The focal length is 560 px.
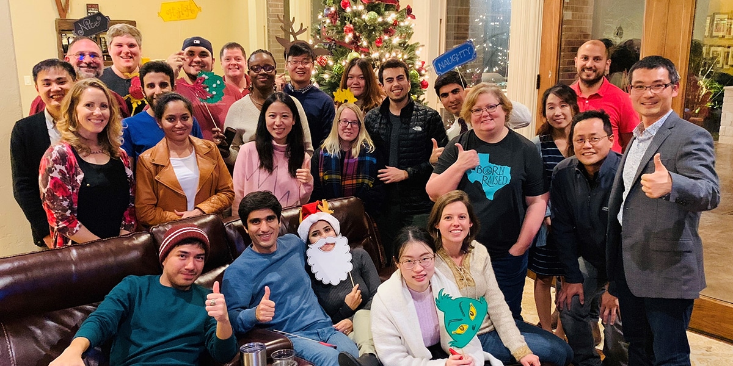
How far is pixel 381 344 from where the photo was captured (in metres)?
2.28

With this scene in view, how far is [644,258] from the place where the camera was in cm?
232

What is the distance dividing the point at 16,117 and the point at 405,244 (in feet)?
9.76

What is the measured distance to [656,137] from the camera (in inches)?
89.6

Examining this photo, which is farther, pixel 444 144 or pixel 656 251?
pixel 444 144

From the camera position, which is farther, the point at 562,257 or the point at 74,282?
the point at 562,257

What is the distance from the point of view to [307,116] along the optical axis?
3.80 m

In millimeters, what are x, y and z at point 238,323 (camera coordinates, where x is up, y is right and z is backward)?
(-598, -543, -2377)

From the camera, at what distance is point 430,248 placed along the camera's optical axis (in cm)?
235

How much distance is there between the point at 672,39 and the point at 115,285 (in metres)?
3.66

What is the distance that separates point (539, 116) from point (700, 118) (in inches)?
56.2

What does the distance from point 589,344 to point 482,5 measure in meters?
4.18

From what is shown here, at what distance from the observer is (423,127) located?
344 centimetres

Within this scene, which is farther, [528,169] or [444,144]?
[444,144]

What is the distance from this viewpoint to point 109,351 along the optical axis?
223cm

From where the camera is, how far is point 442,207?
2500 mm

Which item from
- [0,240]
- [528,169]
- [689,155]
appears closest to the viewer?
[689,155]

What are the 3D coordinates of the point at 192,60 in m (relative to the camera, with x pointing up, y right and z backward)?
(0.85, -1.21, -3.88)

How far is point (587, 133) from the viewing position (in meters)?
2.65

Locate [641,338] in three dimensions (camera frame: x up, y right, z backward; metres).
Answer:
(-0.70, 1.24, -2.52)

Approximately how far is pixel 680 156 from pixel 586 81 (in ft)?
4.73

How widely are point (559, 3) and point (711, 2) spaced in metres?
1.26

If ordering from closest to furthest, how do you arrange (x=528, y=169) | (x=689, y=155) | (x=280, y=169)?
(x=689, y=155)
(x=528, y=169)
(x=280, y=169)
